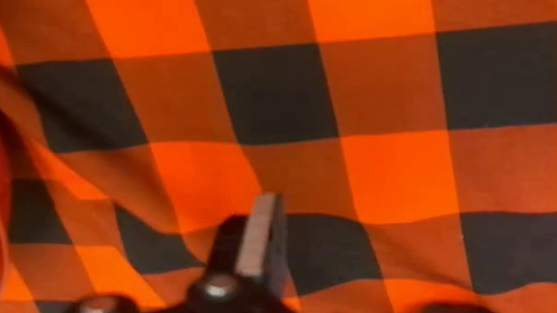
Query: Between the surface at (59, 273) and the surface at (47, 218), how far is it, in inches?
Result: 1.4 inches.
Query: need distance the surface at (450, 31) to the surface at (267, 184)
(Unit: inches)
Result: 3.9 inches.
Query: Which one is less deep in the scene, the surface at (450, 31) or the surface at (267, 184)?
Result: The surface at (450, 31).
